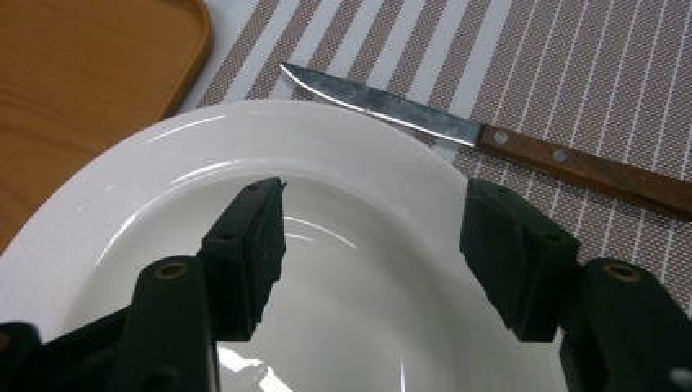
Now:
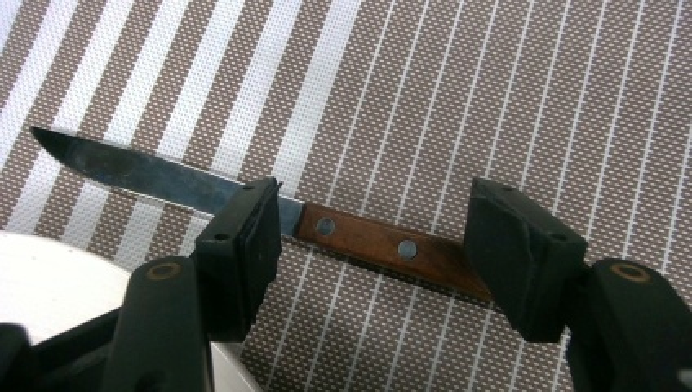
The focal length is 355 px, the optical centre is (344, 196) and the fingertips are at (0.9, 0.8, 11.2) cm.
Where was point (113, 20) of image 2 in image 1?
out of view
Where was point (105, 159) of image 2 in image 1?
[333, 85]
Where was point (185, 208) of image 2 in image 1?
[402, 123]
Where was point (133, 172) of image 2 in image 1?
[354, 95]
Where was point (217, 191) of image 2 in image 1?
[427, 116]
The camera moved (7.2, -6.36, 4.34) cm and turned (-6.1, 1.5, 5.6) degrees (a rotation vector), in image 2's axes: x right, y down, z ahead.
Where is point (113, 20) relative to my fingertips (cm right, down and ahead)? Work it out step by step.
In image 1: out of view, so can't triangulate
Estimated depth ~ 14.3 cm
Right of the camera = (x - centre x) * depth / focal length = (113 - 344) * 14.3 / 355 = -9.3 cm
Down from the camera = (y - centre y) * depth / focal length = (20 - 196) * 14.3 / 355 = -7.1 cm
Offset = (right, down, depth) - fingertips = (-9.3, -7.1, 14.3) - (0.9, 0.8, 11.2) = (-10.2, -7.9, 3.1) cm
Between the fingers? no
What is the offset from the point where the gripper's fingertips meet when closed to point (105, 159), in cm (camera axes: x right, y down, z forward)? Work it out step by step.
In image 1: (333, 85)
Lens distortion: small
With the camera's turn undone = (333, 85) rotated by (6.1, -1.5, -5.6) degrees = (310, 44)
Shift in x = 310 - 105 = 205 px
Pixels from centre = 310 - 344 = -34 px
Depth = (focal length * move right - pixels from centre * move ahead) / shift = (355 * 7.2 - (-34) * 4.34) / 205 = (2556 - (-147.56)) / 205 = 2703.56 / 205 = 13.2 cm
Right of the camera = (x - centre x) * depth / focal length = (105 - 344) * 13.2 / 355 = -8.9 cm
Down from the camera = (y - centre y) * depth / focal length = (159 - 196) * 13.2 / 355 = -1.4 cm
Offset = (right, down, depth) - fingertips = (-8.9, -1.4, 13.2) - (0.9, 0.8, 11.2) = (-9.8, -2.2, 2.0) cm
Between the fingers? no
